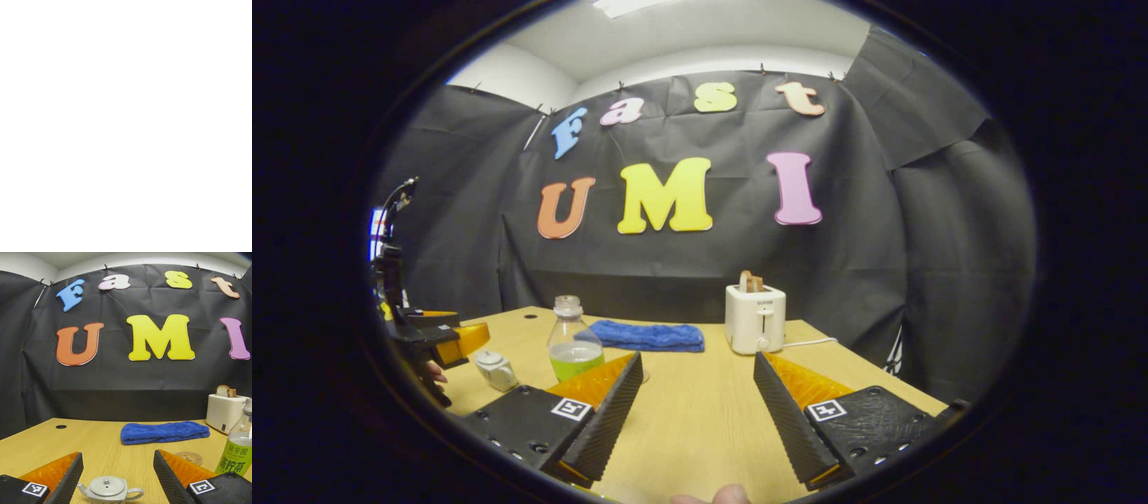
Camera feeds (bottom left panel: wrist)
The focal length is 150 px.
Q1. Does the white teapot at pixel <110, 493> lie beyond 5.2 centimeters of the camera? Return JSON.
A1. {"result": true}

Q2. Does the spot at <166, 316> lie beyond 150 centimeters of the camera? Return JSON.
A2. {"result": false}

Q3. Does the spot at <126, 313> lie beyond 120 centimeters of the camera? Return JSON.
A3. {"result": false}

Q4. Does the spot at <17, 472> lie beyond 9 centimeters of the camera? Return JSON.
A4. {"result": true}

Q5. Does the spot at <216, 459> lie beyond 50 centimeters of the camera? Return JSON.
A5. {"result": false}

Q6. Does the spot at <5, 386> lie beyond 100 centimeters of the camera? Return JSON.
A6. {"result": false}

